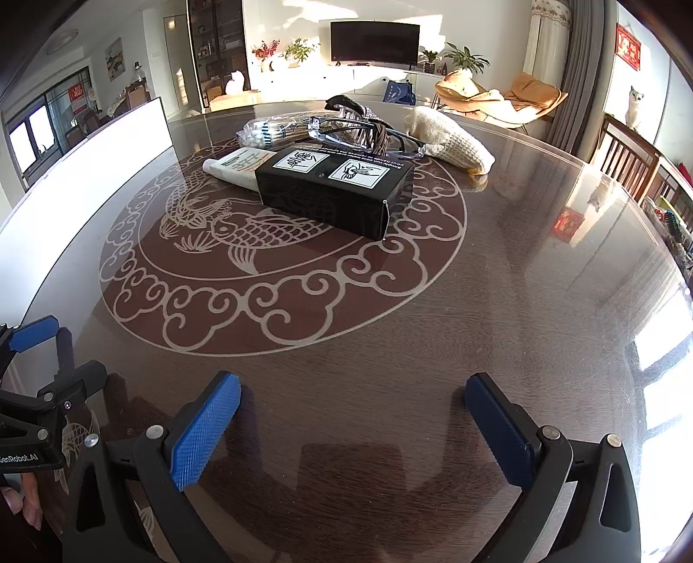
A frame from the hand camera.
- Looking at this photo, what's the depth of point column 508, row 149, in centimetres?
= 30
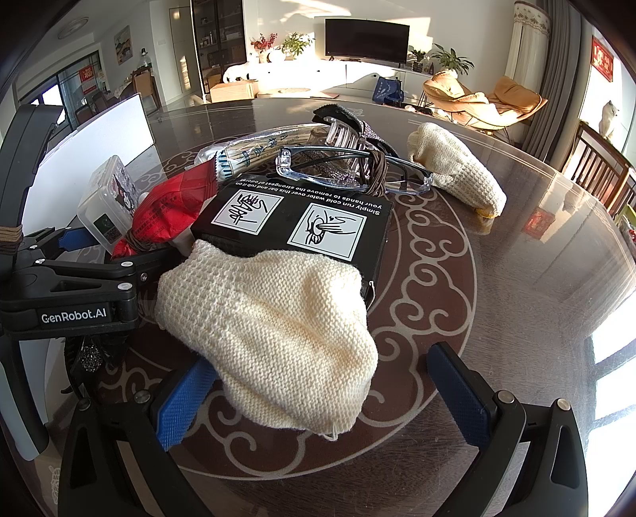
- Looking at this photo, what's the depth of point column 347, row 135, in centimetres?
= 14
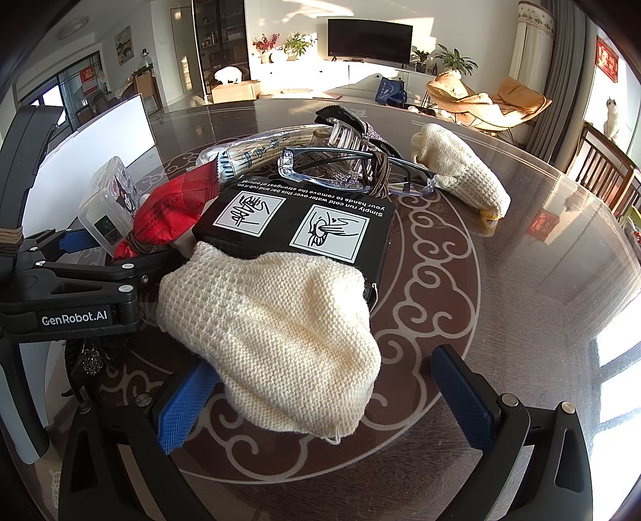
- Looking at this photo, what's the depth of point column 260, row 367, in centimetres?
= 7
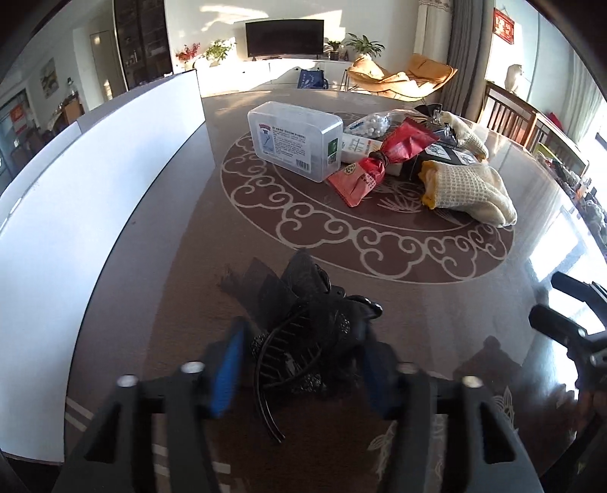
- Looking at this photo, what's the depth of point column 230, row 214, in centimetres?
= 18
